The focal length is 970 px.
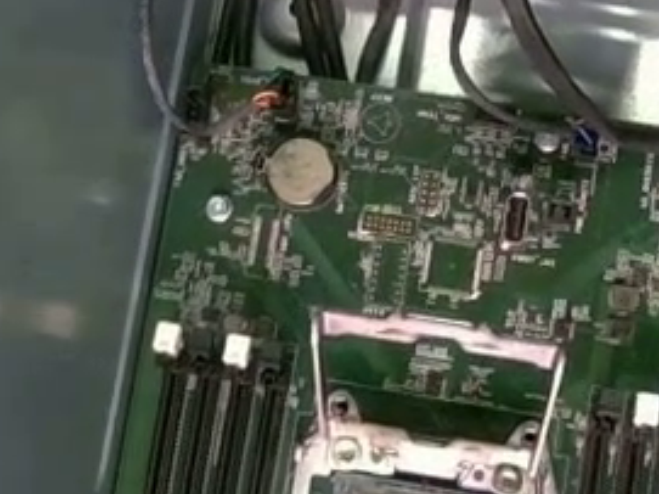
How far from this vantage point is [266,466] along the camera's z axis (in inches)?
11.17

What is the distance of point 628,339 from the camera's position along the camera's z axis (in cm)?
27.4

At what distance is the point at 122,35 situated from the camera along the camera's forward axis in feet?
0.825

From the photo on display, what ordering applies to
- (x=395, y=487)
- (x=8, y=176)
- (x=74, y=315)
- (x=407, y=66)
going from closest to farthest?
(x=8, y=176), (x=74, y=315), (x=395, y=487), (x=407, y=66)

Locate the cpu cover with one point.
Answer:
(438, 332)

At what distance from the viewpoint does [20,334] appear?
225 mm

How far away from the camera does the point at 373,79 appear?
1.007 ft

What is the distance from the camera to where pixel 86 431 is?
0.272 m

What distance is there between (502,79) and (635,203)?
0.057m

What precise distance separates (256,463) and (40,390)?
2.76 inches

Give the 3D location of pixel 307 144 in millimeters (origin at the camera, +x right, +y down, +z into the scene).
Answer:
(-6, -30, 287)

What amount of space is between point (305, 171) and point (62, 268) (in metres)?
0.079

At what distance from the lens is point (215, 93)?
300 millimetres

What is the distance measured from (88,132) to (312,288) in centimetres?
8.3

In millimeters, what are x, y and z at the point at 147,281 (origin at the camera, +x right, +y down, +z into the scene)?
(-54, 10, 294)

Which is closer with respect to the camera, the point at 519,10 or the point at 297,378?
the point at 519,10

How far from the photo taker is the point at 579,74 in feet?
0.967

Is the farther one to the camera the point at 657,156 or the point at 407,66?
the point at 407,66
